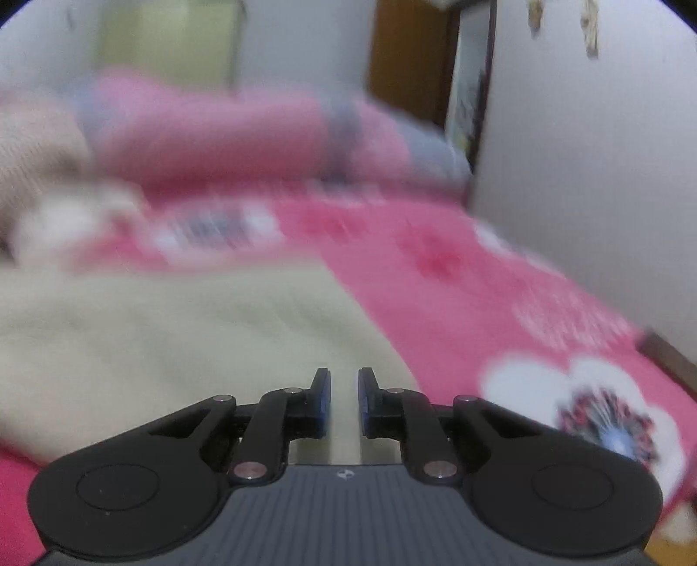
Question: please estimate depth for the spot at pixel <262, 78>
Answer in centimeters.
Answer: ~199.1 centimeters.

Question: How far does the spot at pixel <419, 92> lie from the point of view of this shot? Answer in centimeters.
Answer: ~212.1 centimeters.

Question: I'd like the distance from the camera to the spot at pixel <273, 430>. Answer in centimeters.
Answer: ~7.4 centimeters.

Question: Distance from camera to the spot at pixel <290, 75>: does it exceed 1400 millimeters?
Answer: Yes.

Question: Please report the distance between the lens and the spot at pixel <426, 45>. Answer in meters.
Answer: ~1.921 meters.

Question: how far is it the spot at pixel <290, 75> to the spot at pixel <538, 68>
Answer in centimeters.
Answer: ~173.6 centimeters.

